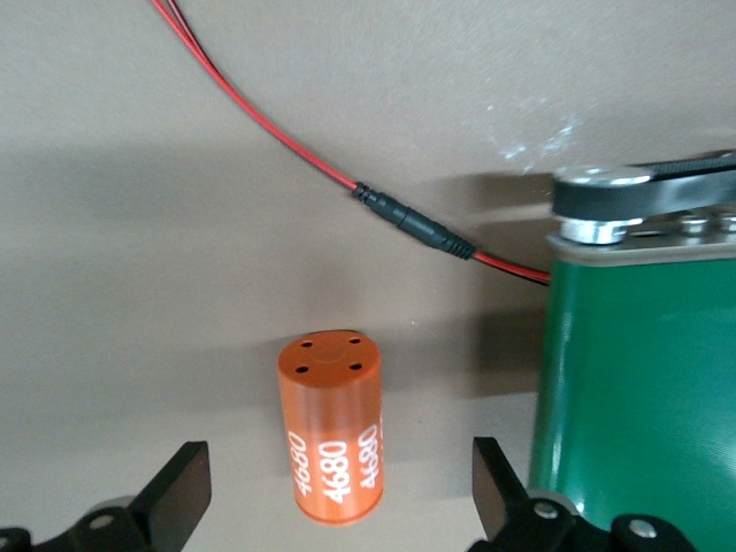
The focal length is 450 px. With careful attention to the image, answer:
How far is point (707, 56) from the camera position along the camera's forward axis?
182 mm

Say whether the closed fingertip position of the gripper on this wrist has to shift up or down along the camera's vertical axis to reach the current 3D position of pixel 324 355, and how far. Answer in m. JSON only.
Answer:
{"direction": "up", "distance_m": 0.029}

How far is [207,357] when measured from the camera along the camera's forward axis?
0.708 ft

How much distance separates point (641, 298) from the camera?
0.14m

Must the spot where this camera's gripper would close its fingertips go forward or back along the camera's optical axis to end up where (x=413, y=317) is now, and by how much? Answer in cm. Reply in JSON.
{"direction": "forward", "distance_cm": 5.2}

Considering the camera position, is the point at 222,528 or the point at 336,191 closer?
the point at 336,191

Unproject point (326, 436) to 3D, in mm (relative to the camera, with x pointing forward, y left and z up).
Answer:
(188, 19, -66)

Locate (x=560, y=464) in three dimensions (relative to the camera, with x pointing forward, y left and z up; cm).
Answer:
(17.2, -7.3, -7.1)

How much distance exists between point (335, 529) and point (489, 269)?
7.18 inches

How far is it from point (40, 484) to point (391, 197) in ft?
0.78

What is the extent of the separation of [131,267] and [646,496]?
0.24 metres

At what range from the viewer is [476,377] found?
0.763 feet

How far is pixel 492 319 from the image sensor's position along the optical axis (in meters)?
0.22

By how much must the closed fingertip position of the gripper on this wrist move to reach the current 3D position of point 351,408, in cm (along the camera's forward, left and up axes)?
(2.1, -0.2, 0.9)

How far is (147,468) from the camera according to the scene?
0.24 m

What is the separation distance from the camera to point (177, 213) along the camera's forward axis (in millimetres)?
188

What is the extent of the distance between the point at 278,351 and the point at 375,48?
0.14 m

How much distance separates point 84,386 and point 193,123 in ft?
0.46

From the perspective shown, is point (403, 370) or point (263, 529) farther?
point (263, 529)

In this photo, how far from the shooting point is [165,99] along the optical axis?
0.17 m

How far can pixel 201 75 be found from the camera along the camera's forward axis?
0.556 ft

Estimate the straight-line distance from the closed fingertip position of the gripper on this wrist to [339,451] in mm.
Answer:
30

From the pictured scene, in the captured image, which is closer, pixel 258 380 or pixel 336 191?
pixel 336 191

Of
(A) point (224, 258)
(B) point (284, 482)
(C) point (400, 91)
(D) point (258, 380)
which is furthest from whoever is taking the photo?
(B) point (284, 482)

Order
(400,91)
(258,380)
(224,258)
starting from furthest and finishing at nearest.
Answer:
(258,380), (224,258), (400,91)

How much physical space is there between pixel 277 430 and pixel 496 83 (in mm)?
197

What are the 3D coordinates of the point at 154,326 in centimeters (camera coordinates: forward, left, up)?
(20.7, 10.1, -2.1)
